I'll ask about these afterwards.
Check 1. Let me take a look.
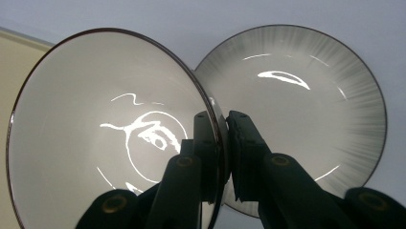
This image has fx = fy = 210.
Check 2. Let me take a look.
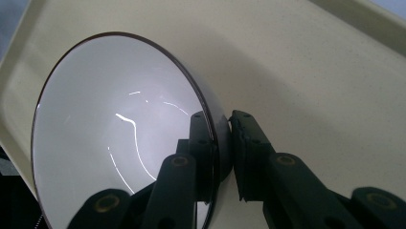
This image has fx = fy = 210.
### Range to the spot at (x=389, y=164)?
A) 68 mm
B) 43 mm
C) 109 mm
C)

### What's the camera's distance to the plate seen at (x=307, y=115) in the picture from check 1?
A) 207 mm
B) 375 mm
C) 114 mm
A)

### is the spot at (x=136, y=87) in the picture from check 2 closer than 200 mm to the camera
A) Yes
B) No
A)

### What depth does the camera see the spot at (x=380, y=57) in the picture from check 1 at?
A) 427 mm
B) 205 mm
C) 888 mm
B)

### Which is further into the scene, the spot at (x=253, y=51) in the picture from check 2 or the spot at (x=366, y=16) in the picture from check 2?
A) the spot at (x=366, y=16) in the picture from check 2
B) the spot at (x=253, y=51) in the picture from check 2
B)

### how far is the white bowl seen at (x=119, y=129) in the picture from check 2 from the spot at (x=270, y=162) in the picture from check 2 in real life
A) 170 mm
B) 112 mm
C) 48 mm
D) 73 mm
B)

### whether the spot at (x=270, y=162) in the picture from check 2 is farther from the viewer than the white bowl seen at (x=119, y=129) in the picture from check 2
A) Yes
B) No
B)

